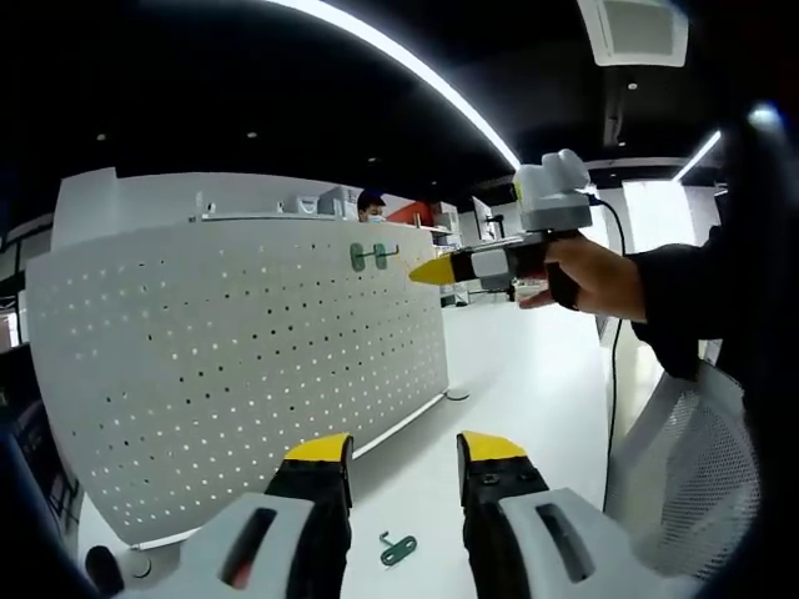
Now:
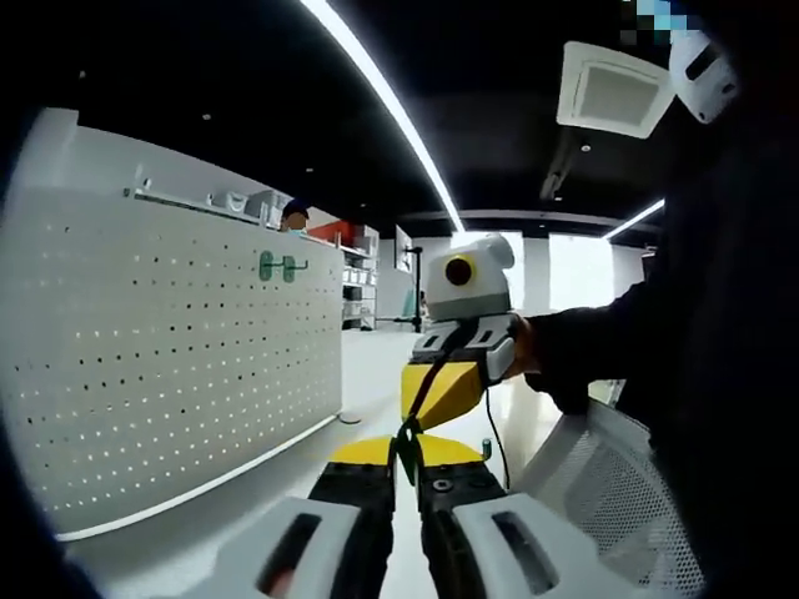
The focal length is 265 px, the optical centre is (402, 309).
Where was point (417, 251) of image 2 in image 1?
[498, 219]
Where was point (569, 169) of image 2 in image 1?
[624, 111]
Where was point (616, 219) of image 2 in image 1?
[681, 157]
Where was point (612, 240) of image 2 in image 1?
[682, 181]
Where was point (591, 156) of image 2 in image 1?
[640, 94]
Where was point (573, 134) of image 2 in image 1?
[616, 73]
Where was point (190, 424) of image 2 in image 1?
[299, 420]
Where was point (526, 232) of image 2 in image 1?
[599, 184]
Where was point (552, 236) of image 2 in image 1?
[625, 184]
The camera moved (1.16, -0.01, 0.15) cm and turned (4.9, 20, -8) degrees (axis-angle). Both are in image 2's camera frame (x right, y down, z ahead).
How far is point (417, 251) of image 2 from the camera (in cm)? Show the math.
Same point in image 1: (498, 219)
Lens distortion: too large to triangulate
Estimated depth ≈ 233.5 cm
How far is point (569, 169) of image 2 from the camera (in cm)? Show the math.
Same point in image 1: (624, 111)
Lens distortion: too large to triangulate
Estimated depth ≈ 272.6 cm
